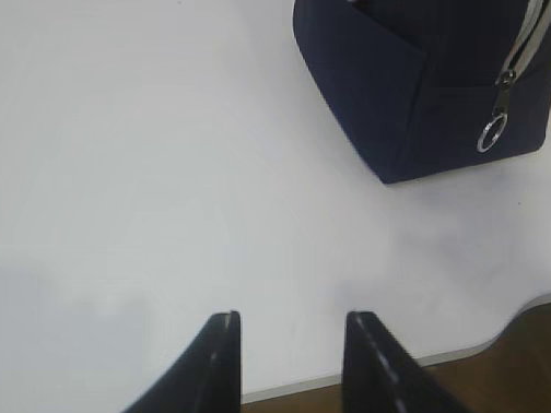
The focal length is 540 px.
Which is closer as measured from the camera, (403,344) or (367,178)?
(403,344)

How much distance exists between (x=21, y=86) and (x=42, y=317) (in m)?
0.267

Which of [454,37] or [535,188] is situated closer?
[454,37]

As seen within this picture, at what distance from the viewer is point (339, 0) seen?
1.289 feet

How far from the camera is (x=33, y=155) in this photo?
18.75 inches

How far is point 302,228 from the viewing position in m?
0.407

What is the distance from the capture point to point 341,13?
397 mm

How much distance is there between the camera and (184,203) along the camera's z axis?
430 millimetres

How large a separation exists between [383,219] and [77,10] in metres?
0.435

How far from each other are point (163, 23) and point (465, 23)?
0.369 meters

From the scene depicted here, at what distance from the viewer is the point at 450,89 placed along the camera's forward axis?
0.350m

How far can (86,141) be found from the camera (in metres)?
0.482

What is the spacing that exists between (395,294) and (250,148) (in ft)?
0.588

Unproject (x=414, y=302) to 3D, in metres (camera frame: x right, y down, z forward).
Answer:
(0.094, 0.065, 0.363)

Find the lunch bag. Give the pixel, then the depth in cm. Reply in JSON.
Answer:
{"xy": [446, 63], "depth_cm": 33.7}

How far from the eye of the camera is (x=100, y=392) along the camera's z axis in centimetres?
34.0

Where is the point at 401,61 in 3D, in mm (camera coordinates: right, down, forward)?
(83, -96, 356)

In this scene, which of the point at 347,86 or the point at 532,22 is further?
the point at 347,86
